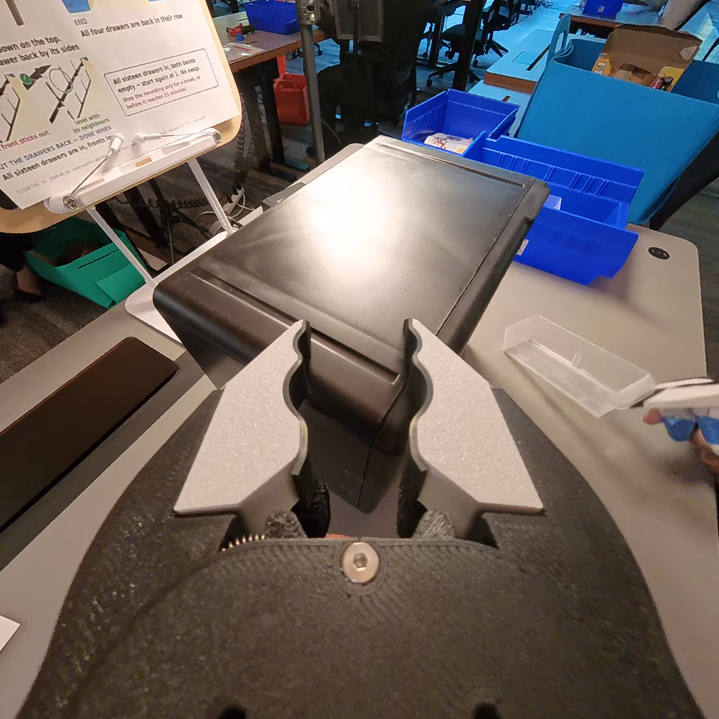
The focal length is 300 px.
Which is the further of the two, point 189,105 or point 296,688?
point 189,105

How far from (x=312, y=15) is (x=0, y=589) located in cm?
83.8

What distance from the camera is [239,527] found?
0.06 meters

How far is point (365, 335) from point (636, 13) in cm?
455.4

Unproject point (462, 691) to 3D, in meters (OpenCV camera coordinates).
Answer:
(0.013, 0.042, 0.038)

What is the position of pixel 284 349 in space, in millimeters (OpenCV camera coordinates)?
(-28, -4, 112)

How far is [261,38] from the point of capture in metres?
1.70

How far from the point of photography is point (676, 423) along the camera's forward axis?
312 mm

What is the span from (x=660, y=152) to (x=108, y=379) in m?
1.14

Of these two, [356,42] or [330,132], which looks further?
[330,132]

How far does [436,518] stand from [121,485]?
0.37 metres

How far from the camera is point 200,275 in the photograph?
17.0 cm

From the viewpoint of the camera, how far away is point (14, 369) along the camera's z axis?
1.29 m

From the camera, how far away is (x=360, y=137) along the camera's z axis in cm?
233.9

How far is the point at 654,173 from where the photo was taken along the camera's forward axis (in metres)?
0.71

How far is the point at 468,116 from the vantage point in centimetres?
89.0

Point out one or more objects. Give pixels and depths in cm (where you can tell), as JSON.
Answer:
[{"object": "clear plastic drawer", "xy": [575, 362]}, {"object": "green bin", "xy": [85, 268], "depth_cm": 132.1}, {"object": "black cabinet", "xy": [369, 241], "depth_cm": 19.2}, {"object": "grey table", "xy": [633, 491], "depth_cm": 31.9}, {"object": "white stand", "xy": [166, 166], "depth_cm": 35.9}]

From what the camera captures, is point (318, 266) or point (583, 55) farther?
point (583, 55)
